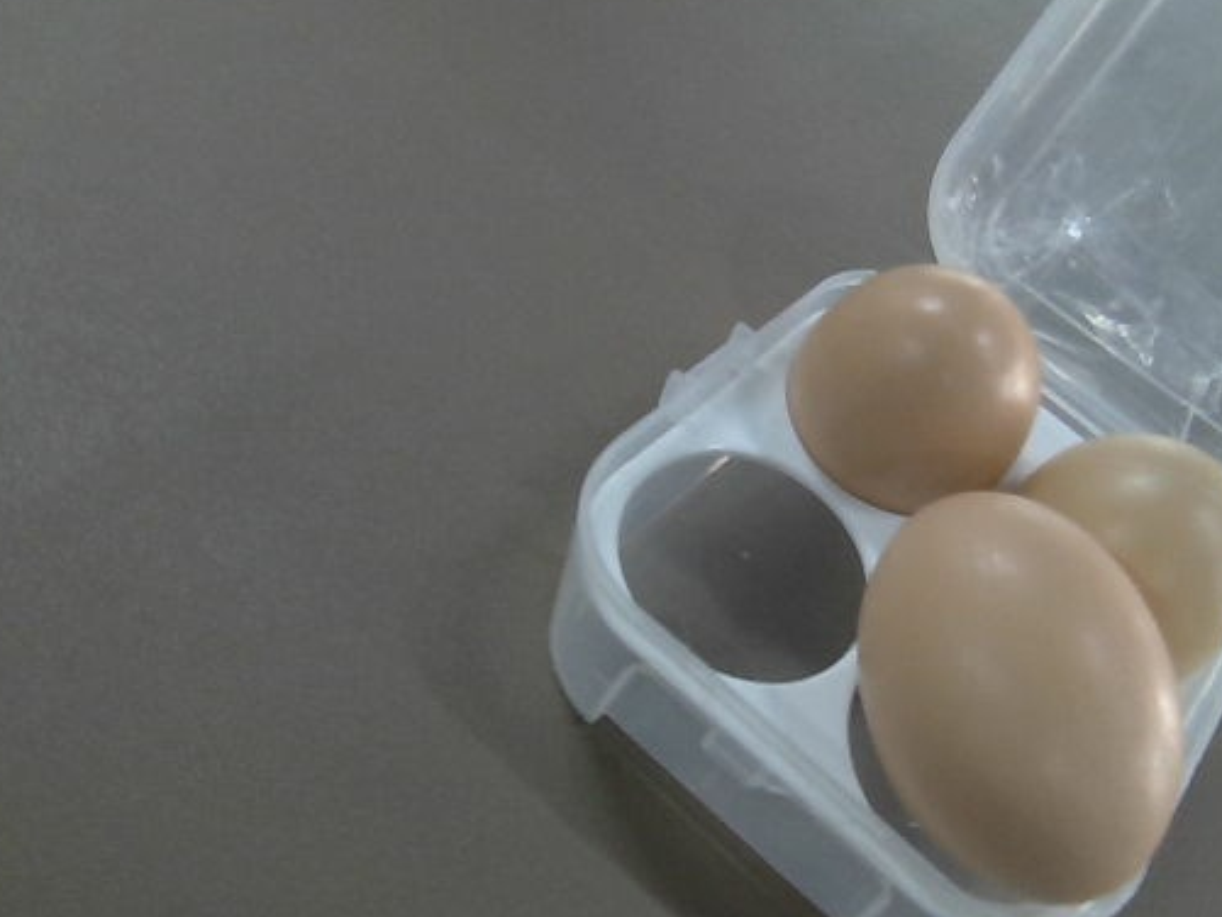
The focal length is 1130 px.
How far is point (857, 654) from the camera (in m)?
0.16
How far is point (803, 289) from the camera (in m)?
0.27
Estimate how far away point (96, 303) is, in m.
0.20
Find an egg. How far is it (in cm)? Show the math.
Pixel: (915, 384)
Opposite edges: (831, 478), (1009, 300)
Span in pixels = sqrt((1009 - 831)^2 + (478 - 300)^2) = 252 px
True span ≈ 4.2 cm
Distance = focal length * true span / span in pixels = 1130 * 4.2 / 252 = 18.8 cm
